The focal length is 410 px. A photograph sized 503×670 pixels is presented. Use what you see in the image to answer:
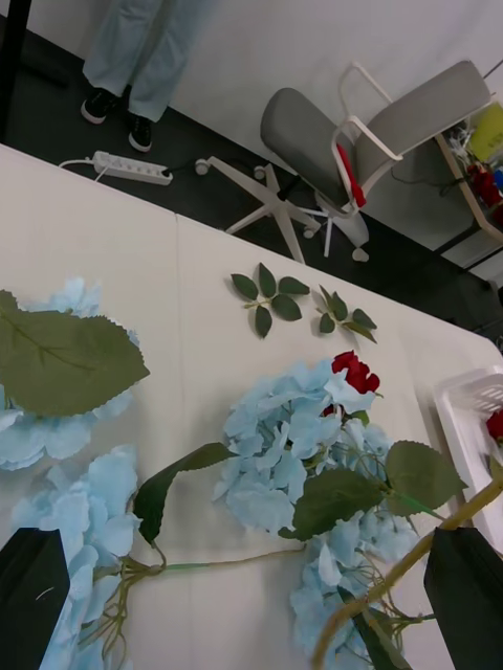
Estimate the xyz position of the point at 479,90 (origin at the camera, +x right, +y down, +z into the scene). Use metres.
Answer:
(0.766, -0.817, 1.352)

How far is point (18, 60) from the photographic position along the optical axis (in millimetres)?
1304

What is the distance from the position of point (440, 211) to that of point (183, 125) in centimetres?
180.3

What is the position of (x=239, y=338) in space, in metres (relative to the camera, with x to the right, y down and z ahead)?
(-0.012, 0.004, 0.500)

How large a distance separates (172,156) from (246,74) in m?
0.508

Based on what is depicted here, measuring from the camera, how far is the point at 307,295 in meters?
0.626

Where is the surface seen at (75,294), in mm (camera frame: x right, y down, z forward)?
(-154, -36, 364)

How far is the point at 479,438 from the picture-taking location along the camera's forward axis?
732 millimetres

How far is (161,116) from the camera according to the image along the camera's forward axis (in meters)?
1.901

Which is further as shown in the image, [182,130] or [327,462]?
[182,130]

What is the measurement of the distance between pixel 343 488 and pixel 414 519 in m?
0.202

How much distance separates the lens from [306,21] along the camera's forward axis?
66.08 inches

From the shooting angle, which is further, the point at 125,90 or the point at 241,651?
the point at 125,90

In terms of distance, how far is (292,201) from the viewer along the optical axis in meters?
2.216

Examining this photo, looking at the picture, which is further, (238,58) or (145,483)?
(238,58)

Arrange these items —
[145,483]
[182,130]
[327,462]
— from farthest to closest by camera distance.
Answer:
1. [182,130]
2. [327,462]
3. [145,483]

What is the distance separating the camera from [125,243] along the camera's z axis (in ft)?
1.517

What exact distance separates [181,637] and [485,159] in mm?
2473

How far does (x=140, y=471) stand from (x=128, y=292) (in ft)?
0.607

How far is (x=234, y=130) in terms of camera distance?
2087mm

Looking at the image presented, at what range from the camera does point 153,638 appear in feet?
1.001

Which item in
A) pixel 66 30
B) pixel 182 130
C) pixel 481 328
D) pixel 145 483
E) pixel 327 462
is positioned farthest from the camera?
pixel 481 328

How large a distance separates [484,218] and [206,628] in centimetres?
187.6
